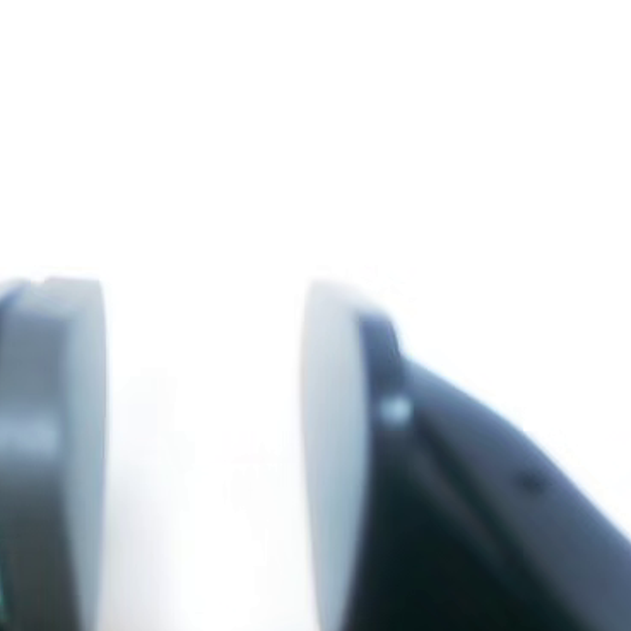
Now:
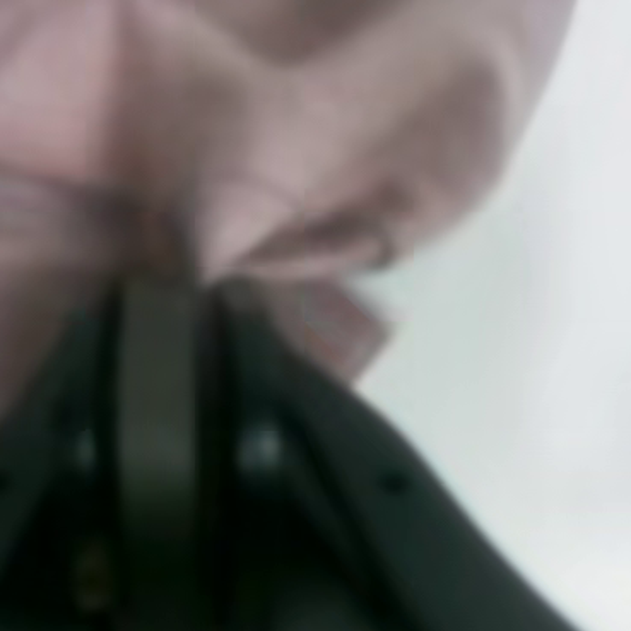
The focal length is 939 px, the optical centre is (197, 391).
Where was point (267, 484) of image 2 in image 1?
on the gripper
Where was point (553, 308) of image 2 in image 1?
out of view
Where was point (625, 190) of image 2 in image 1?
out of view
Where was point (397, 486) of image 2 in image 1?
on the gripper
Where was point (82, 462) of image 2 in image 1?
on the gripper
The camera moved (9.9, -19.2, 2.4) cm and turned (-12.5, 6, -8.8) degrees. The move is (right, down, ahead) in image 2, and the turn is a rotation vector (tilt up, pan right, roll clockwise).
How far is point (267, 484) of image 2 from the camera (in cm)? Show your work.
Same point in image 1: it moves with the camera, so can't triangulate
Depth ≈ 9.2 cm
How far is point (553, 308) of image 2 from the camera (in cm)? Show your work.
Same point in image 1: out of view, so can't triangulate
Depth ≈ 16.0 cm
